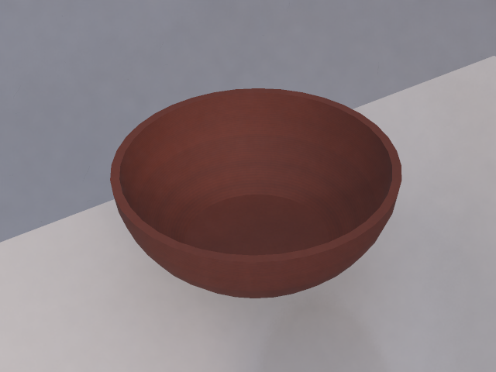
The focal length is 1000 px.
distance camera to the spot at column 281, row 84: 176 centimetres
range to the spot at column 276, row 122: 37 centimetres
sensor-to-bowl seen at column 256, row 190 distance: 37 centimetres
